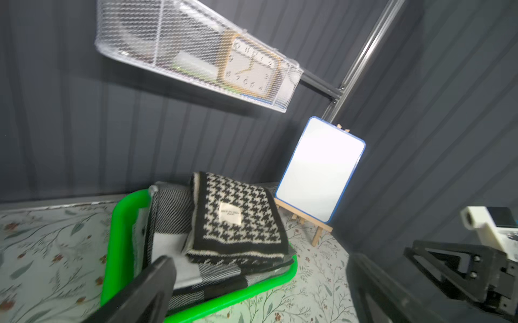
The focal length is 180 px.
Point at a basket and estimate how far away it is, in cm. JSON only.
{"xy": [171, 37], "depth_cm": 28.8}
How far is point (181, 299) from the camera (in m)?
0.290
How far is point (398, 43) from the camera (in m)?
0.635
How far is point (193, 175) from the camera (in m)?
0.399
